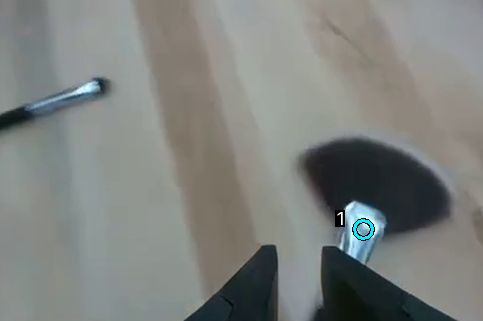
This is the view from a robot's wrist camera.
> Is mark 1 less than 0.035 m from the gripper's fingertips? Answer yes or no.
no
